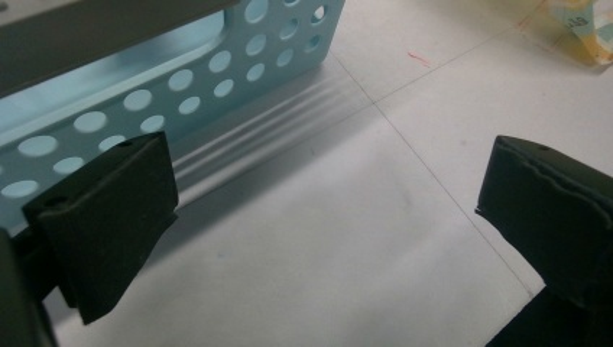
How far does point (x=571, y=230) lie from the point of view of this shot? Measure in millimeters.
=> 61 millimeters
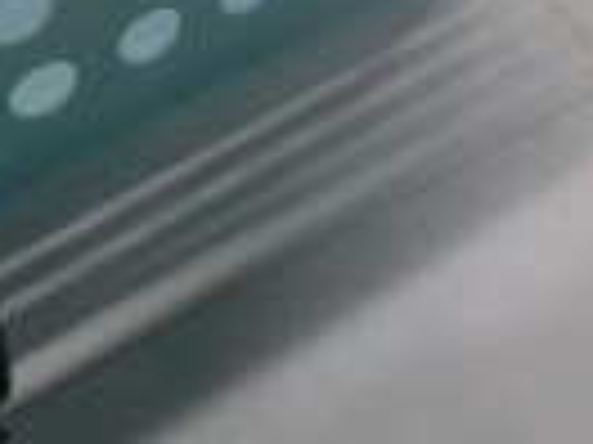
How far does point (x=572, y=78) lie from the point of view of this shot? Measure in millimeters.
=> 154 millimeters
